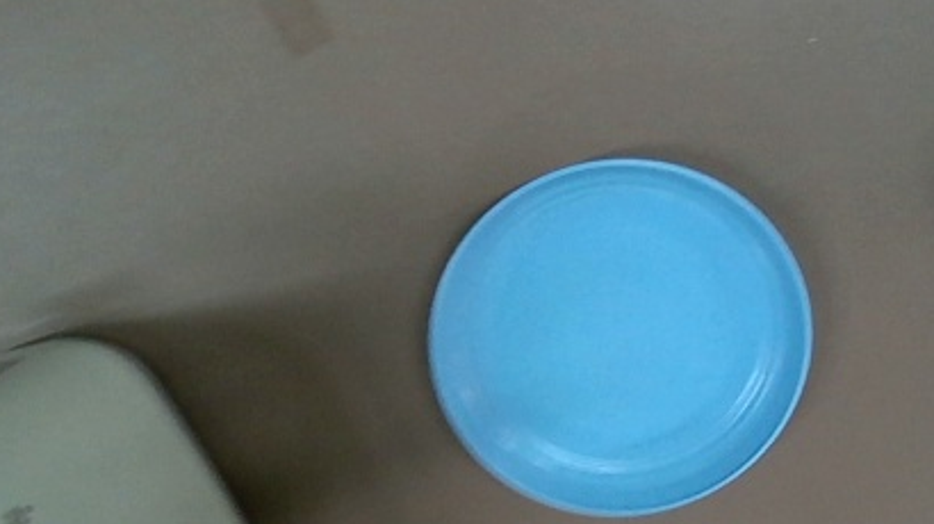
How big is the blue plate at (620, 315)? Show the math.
Real span ≈ 20.3 cm
Opposite edges: (429, 337), (812, 337)
Span in the image = 812 - 429 = 383 px
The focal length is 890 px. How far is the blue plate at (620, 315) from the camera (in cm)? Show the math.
Depth = focal length · real span / span in the image = 890 · 20.3 / 383 = 47.2 cm
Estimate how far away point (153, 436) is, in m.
0.448
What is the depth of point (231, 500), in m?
0.514
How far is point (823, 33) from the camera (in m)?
0.434
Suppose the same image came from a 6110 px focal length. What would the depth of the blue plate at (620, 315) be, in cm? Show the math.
Depth = focal length · real span / span in the image = 6110 · 20.3 / 383 = 323.8 cm
